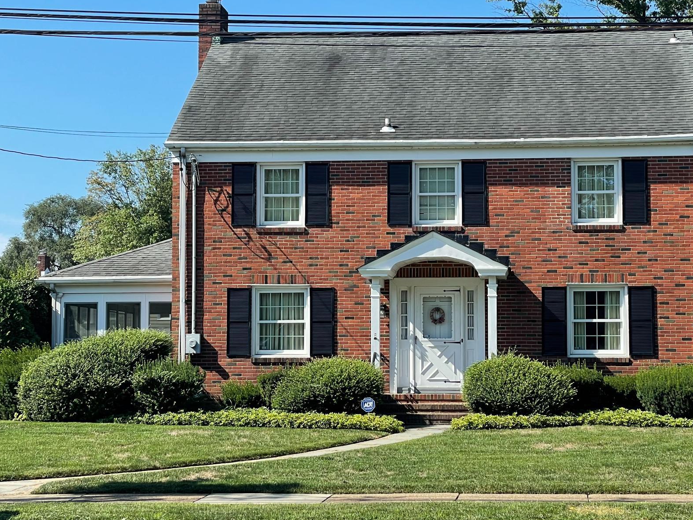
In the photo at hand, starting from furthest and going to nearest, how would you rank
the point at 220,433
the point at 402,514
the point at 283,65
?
the point at 283,65
the point at 220,433
the point at 402,514

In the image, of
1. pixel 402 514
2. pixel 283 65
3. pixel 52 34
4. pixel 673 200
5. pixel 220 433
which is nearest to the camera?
pixel 402 514

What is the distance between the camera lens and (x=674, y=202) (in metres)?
20.8

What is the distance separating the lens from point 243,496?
1236cm

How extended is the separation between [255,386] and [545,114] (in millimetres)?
8824

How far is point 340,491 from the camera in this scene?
41.5 feet

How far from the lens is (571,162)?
21.1 meters

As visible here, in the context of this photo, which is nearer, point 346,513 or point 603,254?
point 346,513

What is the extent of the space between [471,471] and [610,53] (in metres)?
14.0

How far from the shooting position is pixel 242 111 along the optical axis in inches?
900

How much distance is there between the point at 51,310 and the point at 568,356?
15538 millimetres

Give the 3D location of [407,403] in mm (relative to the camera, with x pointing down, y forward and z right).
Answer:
(2992, 20338, 1264)

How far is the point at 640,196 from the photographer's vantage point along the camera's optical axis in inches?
821

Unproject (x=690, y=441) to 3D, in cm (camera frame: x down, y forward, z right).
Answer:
(295, 1570, 558)

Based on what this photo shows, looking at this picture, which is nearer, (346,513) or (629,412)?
(346,513)

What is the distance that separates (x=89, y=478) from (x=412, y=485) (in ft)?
15.1

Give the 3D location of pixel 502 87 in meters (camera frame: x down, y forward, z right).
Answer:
(-4.10, 23.09, 3.69)

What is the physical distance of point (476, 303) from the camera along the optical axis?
21.3m

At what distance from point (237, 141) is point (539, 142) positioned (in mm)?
6619

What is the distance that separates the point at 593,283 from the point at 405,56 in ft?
25.8

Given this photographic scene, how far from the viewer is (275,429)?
18411 millimetres

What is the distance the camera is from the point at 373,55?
24896 mm
